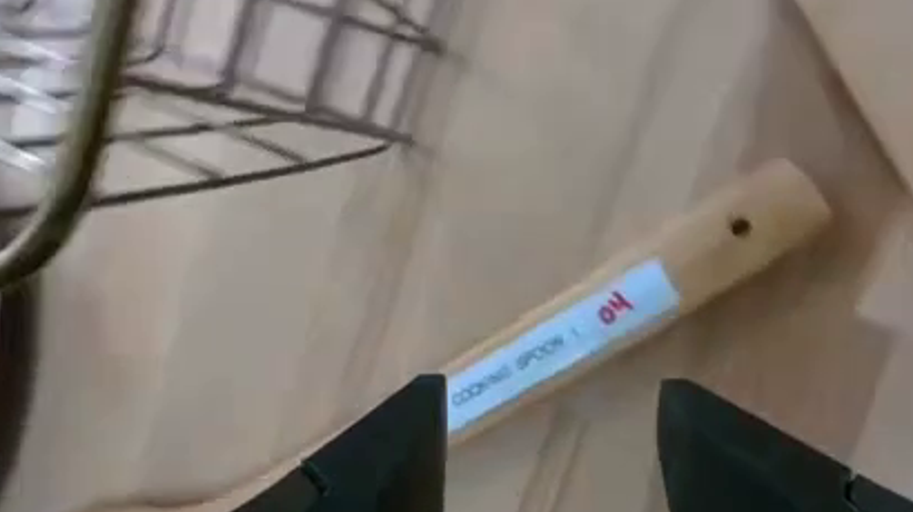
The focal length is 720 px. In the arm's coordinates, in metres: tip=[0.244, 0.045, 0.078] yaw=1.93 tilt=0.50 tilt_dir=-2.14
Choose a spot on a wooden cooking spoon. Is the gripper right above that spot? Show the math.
Wooden cooking spoon: pixel (629, 310)
Spot straight below the gripper: (628, 385)
Gap right in the image ≈ 0.001 m
Gap up in the image ≈ 0.019 m
Image right, in the arm's axes = (cos(yaw), sin(yaw)) = (cos(1.93), sin(1.93)) = (-0.352, 0.936)
Image up, in the arm's axes = (-sin(yaw), cos(yaw)) = (-0.936, -0.352)
Move = gap right × image right + gap up × image up = 0.001 × (-0.352, 0.936) + 0.019 × (-0.936, -0.352) = (-0.018, -0.006) m
New position = tip + move = (0.244, 0.045) + (-0.018, -0.006) = (0.226, 0.039) m
Length of the move = √((-0.018)² + (-0.006)²) = 0.019 m
Lined up (within 0.02 m)? 0.019 < 0.02, so yes
